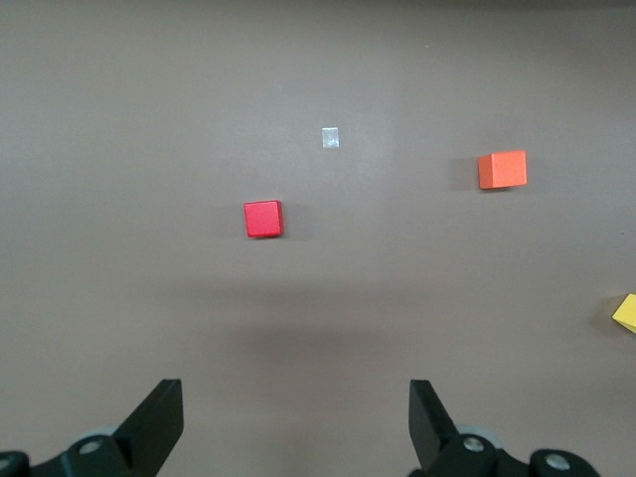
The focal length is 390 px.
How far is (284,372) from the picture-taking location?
620 mm

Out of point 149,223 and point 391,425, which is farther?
point 391,425

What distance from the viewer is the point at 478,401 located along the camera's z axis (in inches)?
24.87

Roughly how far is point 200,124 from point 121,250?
22.9 centimetres

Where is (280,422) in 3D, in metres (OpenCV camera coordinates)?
(-0.066, 0.295, 0.629)

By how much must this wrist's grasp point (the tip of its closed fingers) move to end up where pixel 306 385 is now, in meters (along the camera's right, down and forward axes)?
(-0.013, 0.168, 0.459)

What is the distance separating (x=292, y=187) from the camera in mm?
588

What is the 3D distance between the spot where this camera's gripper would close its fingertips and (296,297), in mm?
444

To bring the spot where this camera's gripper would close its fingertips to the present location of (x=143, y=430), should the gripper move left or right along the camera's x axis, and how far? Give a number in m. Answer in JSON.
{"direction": "left", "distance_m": 0.044}

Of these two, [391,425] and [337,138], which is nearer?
[337,138]

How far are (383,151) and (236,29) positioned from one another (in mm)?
281

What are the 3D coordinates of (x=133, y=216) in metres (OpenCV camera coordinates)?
(-0.288, -0.041, 0.588)

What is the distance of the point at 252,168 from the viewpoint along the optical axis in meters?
0.584

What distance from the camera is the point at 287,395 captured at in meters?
0.624

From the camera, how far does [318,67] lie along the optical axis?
1.865 ft

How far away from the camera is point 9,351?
1.994 ft

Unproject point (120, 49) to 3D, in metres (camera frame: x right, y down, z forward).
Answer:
(-0.295, -0.285, 0.561)

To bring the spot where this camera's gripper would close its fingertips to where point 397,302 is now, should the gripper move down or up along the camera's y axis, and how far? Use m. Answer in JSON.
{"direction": "down", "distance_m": 0.032}

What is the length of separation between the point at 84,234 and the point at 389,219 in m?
0.470

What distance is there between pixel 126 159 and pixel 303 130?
0.889ft

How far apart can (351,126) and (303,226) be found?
0.166 m

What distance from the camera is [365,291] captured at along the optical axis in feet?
1.994

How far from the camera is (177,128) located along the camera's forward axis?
0.575m

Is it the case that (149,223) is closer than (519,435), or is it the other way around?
(149,223)

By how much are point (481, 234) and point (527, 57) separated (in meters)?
0.272
